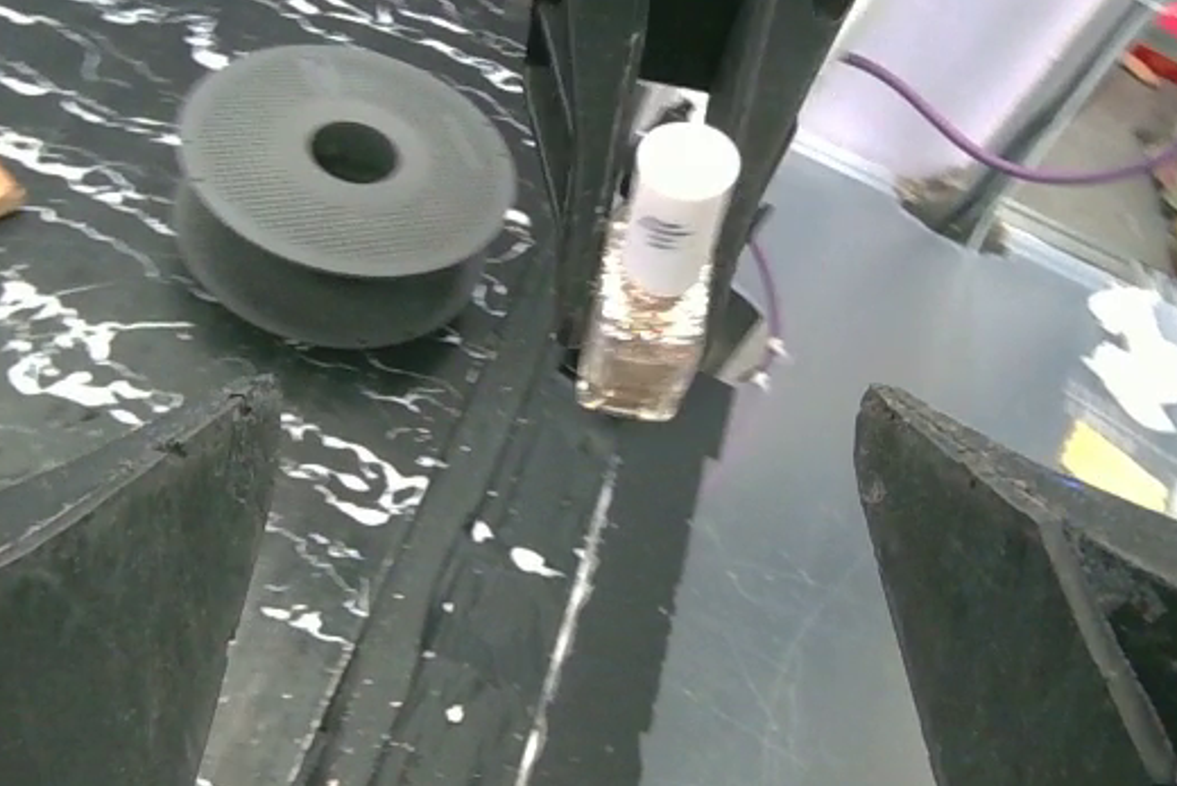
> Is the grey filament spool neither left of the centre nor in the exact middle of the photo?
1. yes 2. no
2
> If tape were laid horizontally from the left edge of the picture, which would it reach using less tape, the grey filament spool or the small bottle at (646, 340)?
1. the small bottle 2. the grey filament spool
2
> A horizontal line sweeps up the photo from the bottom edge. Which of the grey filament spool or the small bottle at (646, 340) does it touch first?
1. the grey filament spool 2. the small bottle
2
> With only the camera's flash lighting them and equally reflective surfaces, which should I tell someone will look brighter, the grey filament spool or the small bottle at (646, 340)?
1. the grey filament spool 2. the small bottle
2
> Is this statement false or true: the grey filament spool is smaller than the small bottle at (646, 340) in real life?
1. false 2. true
1
